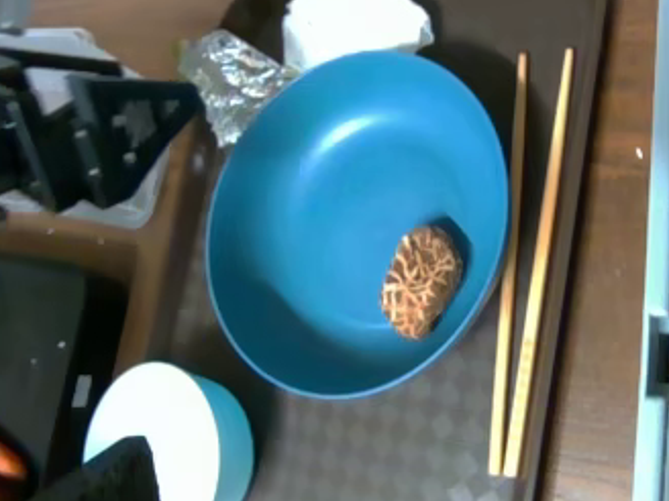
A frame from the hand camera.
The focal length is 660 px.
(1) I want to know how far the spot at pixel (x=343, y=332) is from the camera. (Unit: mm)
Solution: Roughly 419 millimeters
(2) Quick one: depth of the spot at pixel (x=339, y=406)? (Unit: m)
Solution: Roughly 0.413 meters
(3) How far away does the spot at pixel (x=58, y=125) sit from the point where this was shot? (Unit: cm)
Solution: Roughly 34.4 centimeters
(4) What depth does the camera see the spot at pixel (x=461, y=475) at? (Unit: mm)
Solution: Roughly 359 millimeters
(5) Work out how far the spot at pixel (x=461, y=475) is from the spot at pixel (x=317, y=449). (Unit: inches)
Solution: Roughly 3.9 inches
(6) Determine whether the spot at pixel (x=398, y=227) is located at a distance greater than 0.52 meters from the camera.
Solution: No
